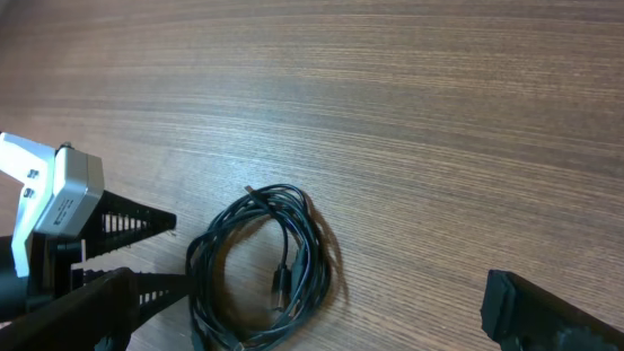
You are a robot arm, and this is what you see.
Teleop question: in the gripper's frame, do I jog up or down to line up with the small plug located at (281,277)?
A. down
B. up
A

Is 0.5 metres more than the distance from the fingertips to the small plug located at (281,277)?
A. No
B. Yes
B

